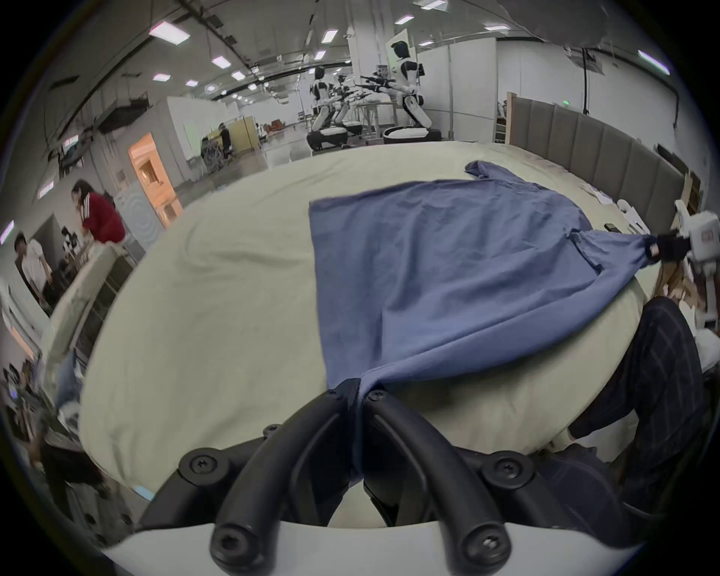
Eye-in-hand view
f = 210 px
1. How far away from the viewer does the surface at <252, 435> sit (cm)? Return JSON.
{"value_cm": 16.1}
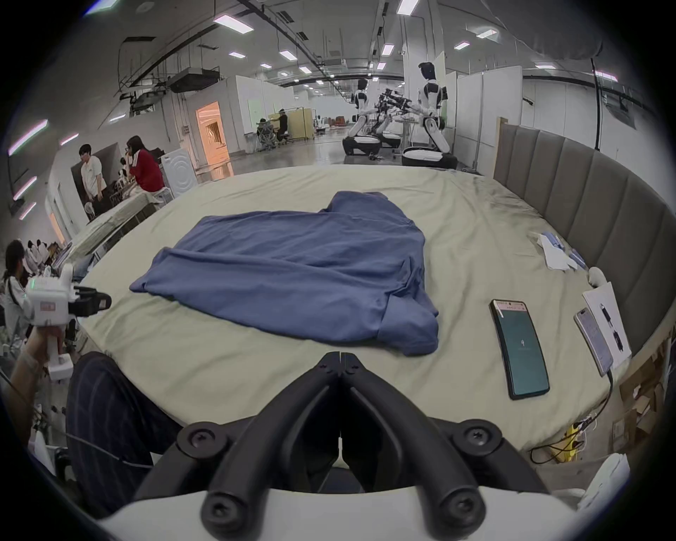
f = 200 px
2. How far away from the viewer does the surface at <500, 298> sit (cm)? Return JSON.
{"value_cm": 26.9}
